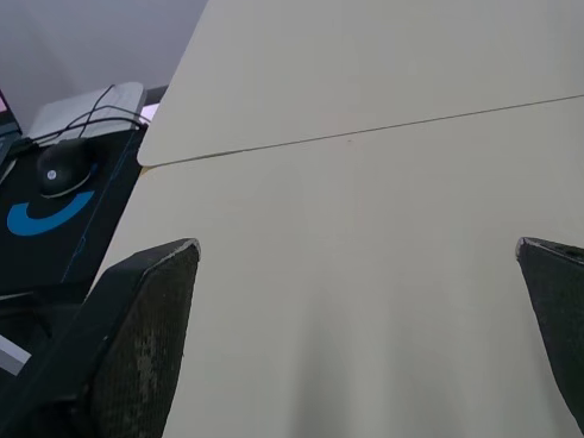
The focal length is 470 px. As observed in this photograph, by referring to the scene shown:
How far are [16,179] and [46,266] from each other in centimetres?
18.2

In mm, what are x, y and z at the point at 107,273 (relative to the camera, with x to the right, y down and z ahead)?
(-30, 9, 78)

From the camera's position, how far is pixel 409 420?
140 mm

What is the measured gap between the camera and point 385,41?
284 millimetres

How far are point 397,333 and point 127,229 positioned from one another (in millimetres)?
148

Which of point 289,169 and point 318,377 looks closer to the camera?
point 318,377

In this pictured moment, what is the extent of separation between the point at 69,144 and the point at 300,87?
379mm

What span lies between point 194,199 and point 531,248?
0.177 metres

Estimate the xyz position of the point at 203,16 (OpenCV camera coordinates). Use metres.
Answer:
(-0.073, -0.168, 0.390)

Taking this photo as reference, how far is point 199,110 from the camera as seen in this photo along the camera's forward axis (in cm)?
29.4

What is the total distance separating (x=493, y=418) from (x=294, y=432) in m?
0.060

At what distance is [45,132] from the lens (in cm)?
64.1

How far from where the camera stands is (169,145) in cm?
27.7

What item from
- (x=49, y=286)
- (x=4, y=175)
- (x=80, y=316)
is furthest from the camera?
(x=4, y=175)

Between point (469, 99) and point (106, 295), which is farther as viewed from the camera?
point (469, 99)

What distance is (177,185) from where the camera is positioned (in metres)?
0.252

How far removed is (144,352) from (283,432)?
93mm

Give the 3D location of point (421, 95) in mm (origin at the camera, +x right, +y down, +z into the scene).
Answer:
(67, -64, 239)

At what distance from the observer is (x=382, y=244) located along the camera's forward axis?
0.606ft

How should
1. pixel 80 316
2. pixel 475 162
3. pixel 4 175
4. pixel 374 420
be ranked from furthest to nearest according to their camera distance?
1. pixel 4 175
2. pixel 475 162
3. pixel 374 420
4. pixel 80 316

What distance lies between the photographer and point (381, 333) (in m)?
0.161

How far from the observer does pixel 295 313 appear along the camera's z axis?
17.6 centimetres

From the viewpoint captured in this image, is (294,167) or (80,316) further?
(294,167)
